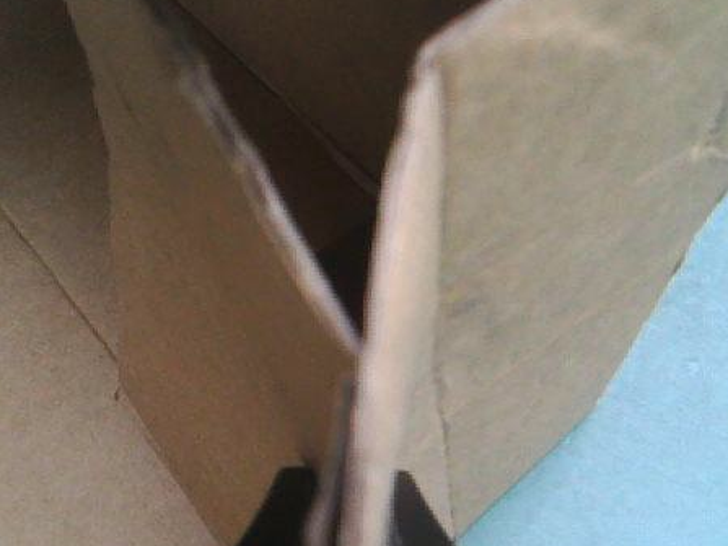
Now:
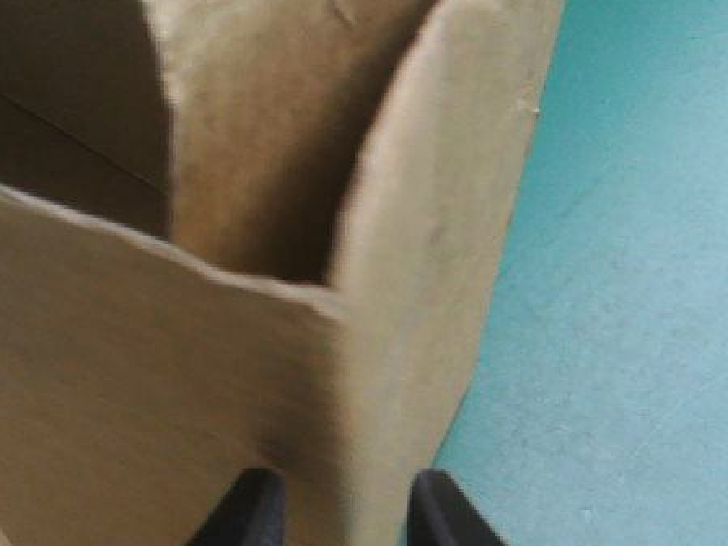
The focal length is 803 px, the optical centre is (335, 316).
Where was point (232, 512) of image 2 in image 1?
on the gripper
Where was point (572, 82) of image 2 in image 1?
out of view
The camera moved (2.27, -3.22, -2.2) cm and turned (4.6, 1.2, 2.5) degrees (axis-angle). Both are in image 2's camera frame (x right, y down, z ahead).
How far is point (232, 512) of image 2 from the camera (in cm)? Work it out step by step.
In image 1: it moves with the camera, so can't triangulate
Depth ≈ 10.2 cm
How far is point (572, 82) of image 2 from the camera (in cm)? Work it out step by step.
In image 1: out of view, so can't triangulate
Depth ≈ 33.2 cm
